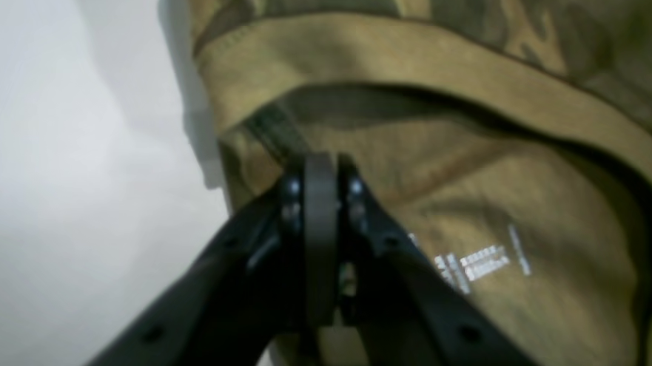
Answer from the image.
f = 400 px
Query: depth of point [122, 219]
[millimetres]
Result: 126
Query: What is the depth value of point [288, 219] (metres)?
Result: 0.094
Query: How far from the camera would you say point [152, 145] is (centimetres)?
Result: 13.2
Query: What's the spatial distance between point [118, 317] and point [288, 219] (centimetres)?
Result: 7.1
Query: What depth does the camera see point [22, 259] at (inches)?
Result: 4.8
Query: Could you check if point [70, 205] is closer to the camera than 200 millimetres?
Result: yes
